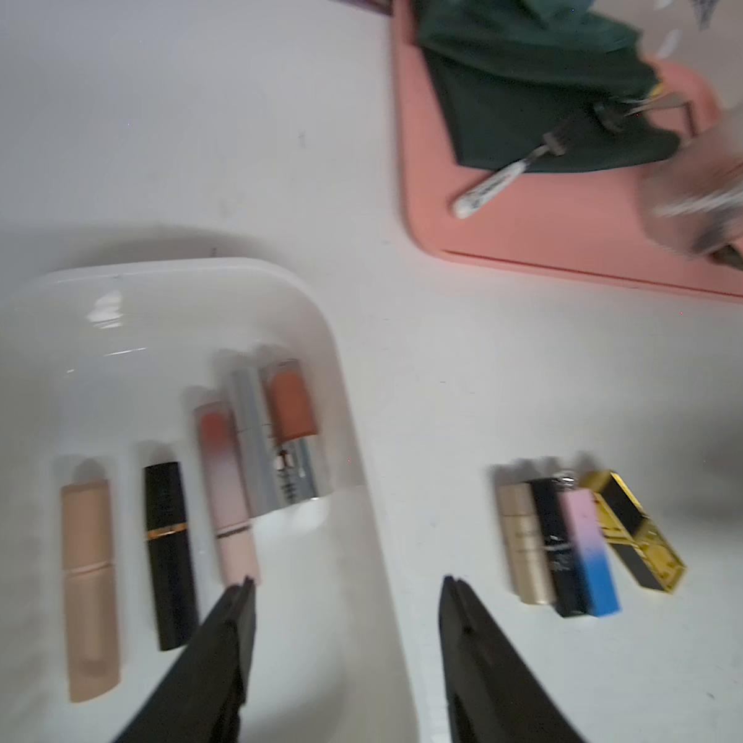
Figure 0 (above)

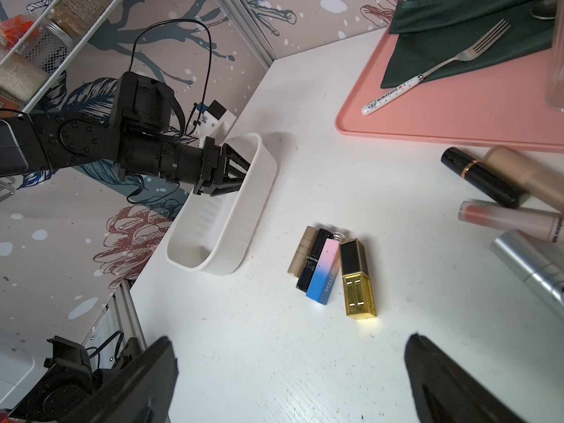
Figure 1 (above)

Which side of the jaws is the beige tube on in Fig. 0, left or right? left
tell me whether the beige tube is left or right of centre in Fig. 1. right
